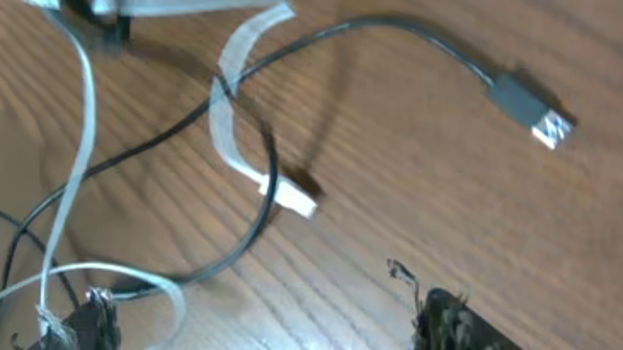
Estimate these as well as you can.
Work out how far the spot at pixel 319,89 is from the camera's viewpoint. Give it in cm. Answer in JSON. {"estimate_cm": 31.4}
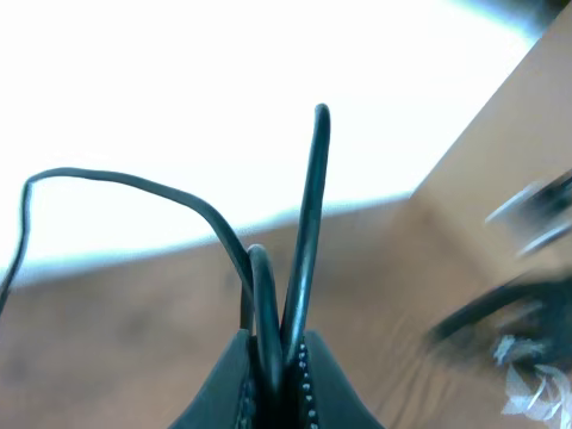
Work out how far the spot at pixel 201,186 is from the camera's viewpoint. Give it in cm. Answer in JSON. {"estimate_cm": 48.0}
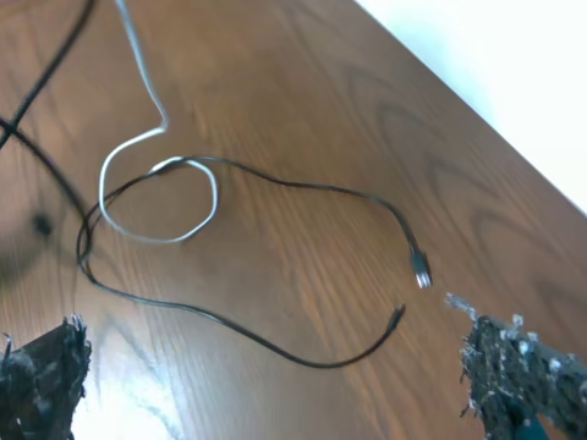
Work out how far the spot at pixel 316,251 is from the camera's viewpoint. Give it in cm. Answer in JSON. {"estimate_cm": 49.9}
